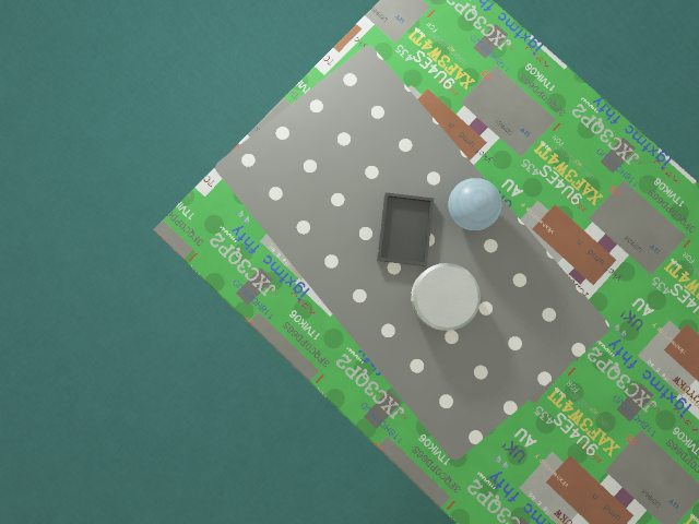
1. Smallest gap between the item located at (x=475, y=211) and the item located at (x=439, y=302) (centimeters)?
5
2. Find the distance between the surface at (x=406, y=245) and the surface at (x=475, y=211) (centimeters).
10
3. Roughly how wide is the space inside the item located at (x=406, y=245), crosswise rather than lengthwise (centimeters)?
6
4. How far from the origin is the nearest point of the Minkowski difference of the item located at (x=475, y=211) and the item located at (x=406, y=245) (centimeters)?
2
